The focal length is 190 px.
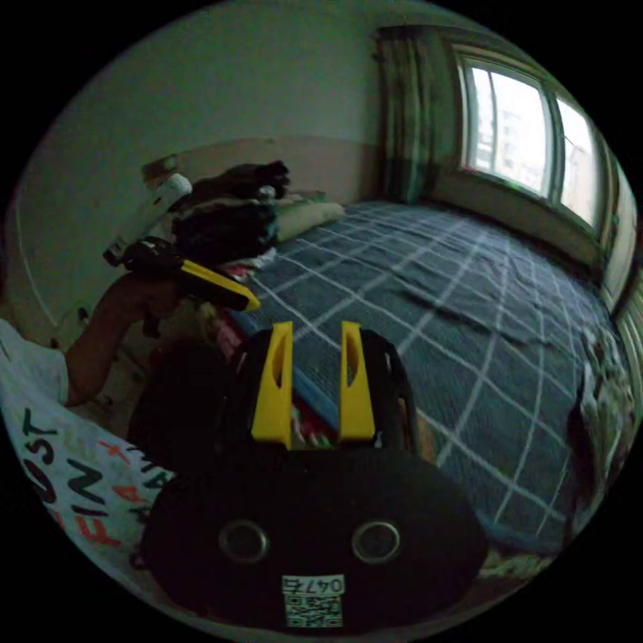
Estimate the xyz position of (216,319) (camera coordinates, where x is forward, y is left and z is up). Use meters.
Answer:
(0.237, 0.148, 0.009)

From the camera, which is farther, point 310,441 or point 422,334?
point 422,334

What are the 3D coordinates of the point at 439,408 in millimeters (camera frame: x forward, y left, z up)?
(159, -118, -84)

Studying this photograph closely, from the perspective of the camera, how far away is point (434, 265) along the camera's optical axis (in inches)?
14.37

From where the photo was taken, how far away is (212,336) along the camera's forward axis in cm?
22.6

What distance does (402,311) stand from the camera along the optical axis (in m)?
0.26

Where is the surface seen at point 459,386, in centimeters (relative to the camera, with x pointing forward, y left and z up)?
(17.5, -15.5, -6.8)

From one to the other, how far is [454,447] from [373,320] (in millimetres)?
181

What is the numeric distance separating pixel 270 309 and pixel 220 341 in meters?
0.08

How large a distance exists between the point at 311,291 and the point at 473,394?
267 millimetres

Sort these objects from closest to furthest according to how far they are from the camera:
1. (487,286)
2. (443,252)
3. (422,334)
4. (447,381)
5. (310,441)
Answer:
(310,441)
(447,381)
(422,334)
(487,286)
(443,252)

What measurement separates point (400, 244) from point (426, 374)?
0.38 meters

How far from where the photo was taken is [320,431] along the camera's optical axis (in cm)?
15.1

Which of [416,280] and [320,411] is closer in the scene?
[320,411]

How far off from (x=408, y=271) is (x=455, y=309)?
12.2cm

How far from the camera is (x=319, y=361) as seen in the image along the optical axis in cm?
20.5

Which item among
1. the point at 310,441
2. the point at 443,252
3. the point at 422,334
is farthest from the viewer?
the point at 443,252

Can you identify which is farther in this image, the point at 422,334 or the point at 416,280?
the point at 416,280

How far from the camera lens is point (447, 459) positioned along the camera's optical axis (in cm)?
12.3

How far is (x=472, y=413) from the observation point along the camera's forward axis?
0.15 m

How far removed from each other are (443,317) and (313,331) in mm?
198

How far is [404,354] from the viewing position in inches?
8.38

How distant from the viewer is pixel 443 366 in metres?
0.20
